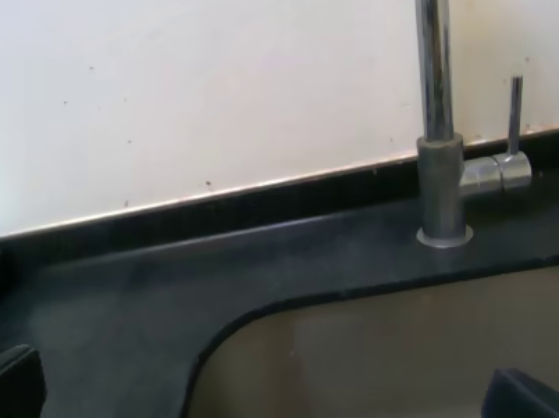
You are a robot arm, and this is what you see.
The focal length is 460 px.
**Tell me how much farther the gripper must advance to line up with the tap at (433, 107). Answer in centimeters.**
29.2cm

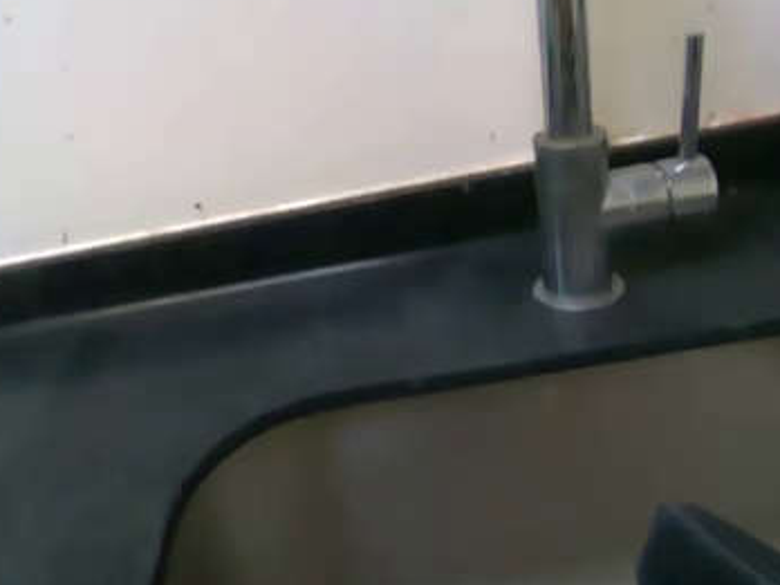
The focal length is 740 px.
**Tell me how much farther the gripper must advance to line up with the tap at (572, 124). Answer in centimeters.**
28.8cm

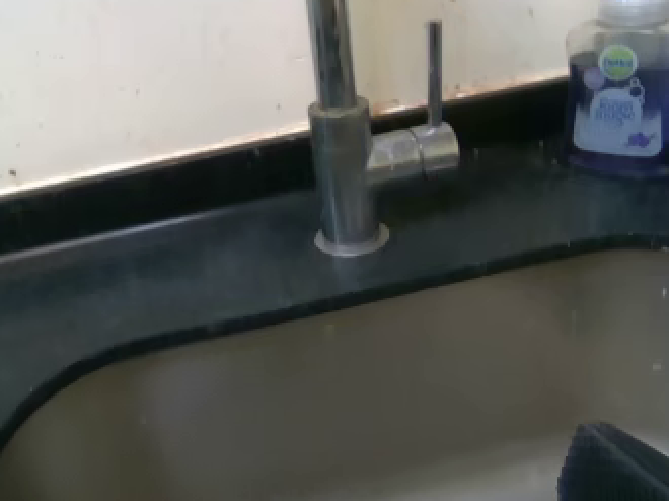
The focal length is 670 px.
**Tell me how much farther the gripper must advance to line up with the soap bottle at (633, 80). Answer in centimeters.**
36.0cm

